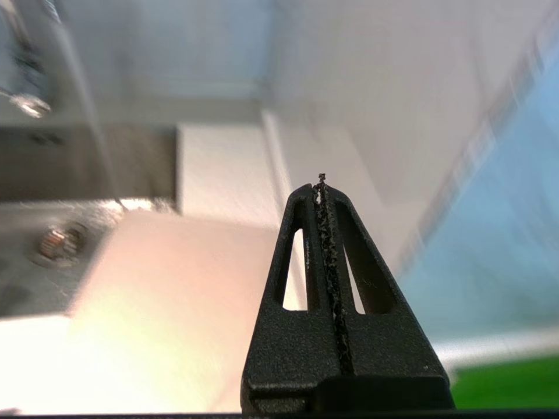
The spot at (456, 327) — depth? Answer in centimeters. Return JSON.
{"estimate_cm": 40.9}
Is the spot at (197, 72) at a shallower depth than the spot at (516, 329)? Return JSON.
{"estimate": false}
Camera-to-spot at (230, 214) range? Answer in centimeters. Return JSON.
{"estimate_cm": 59.8}
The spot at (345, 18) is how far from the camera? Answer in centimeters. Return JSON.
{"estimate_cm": 37.3}
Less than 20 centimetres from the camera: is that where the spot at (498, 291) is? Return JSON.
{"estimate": false}
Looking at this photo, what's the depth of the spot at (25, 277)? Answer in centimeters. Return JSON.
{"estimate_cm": 70.7}
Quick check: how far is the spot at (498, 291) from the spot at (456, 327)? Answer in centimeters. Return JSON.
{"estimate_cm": 7.1}
